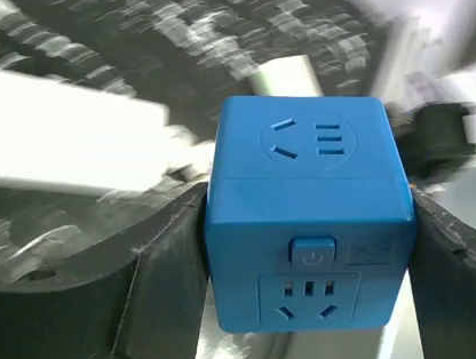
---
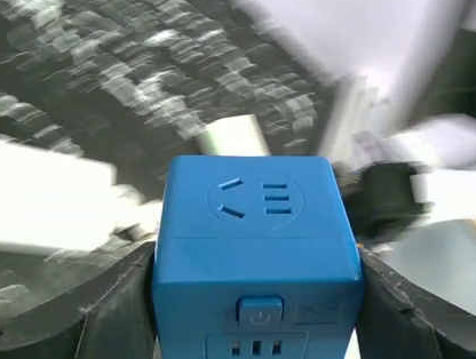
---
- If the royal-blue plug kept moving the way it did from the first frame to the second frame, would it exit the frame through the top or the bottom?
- the bottom
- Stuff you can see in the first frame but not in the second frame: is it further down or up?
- down
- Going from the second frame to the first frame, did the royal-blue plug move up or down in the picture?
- up
